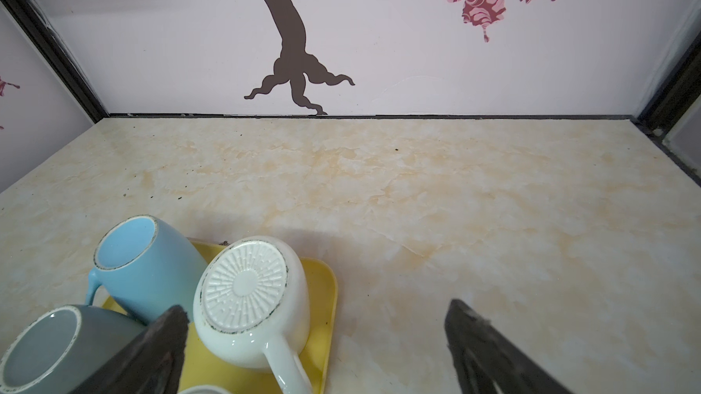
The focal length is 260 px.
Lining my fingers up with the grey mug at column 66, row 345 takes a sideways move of 17.8cm to the left.
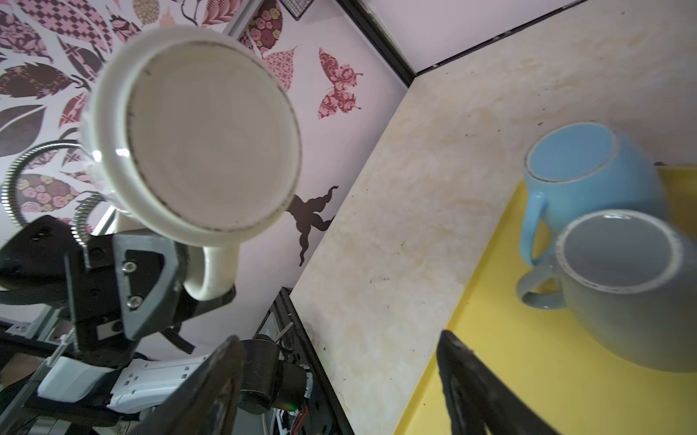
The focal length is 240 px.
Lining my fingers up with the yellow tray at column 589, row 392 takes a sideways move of 20.1cm to the right.
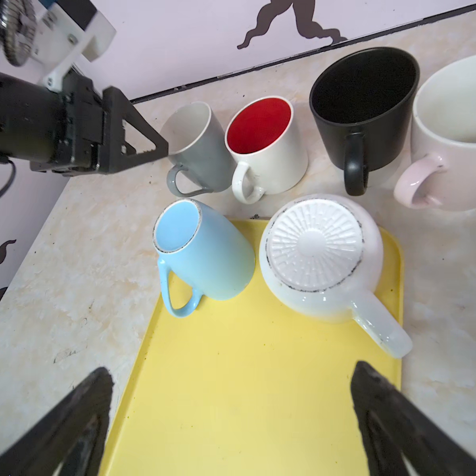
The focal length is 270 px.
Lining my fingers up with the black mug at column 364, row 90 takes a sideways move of 14.1cm to the right.
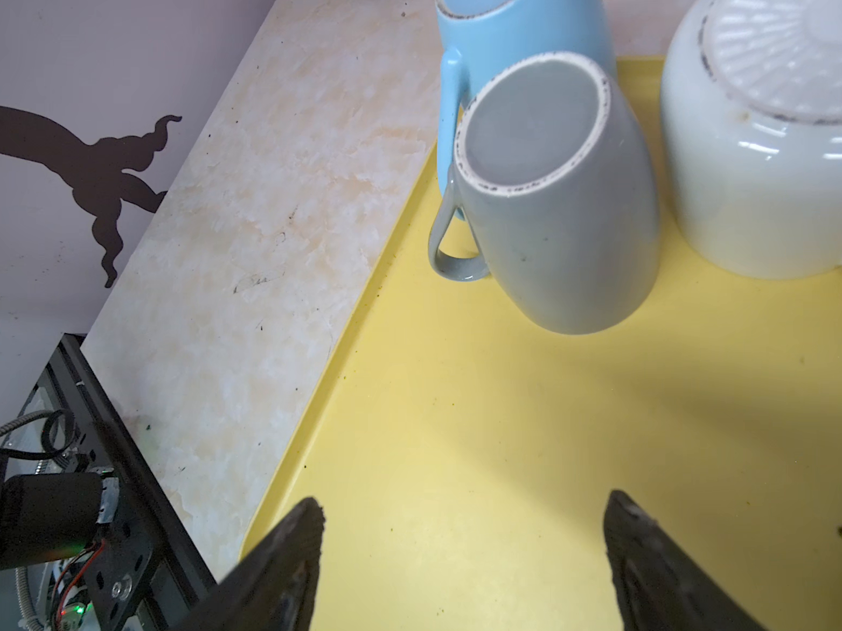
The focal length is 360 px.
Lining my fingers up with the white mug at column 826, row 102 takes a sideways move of 9.7cm to the right.
